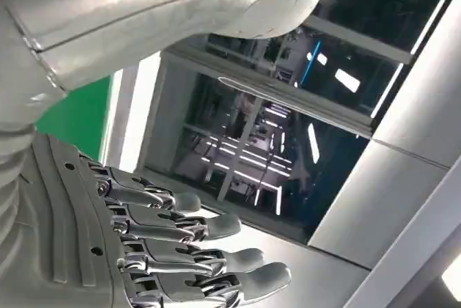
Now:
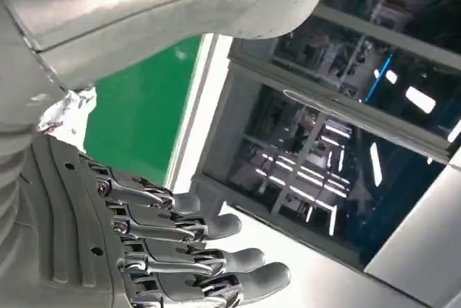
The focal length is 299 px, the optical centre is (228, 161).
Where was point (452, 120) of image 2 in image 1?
[373, 99]
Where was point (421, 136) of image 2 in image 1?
[349, 115]
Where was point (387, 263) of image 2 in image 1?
[326, 234]
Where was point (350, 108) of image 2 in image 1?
[284, 92]
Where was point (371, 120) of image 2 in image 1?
[304, 103]
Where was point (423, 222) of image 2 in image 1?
[355, 193]
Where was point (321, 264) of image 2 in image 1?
[269, 242]
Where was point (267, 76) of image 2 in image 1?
[203, 64]
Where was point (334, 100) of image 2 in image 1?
[269, 85]
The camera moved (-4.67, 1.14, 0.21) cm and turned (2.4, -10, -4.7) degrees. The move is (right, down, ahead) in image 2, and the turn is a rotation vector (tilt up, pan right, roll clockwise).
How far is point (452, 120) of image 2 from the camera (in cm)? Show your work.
In image 1: (373, 99)
Lens distortion: small
Corrected for the turn = (373, 99) rotated by (-2.4, 10, 4.7) degrees = (448, 121)
Parallax in x = 448 - 452 = -4 px, too small to triangulate
Depth ≈ 262.0 cm
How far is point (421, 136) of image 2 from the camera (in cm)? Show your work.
In image 1: (349, 115)
Lens distortion: small
Corrected for the turn = (349, 115) rotated by (-2.4, 10, 4.7) degrees = (417, 137)
Parallax in x = 417 - 421 = -4 px, too small to triangulate
Depth ≈ 273.0 cm
